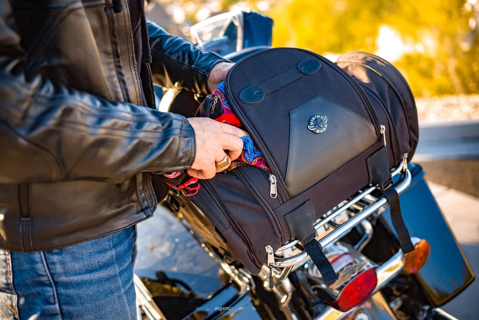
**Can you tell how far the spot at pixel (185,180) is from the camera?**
approximately 795 millimetres

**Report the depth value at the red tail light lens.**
approximately 917 millimetres

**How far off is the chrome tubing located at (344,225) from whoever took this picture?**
approximately 867 millimetres

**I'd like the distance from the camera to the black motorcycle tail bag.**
approximately 829 millimetres

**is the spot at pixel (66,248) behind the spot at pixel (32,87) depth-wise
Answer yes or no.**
yes

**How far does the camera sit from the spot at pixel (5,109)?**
approximately 612 millimetres

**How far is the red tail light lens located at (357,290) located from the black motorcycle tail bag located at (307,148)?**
approximately 300 millimetres

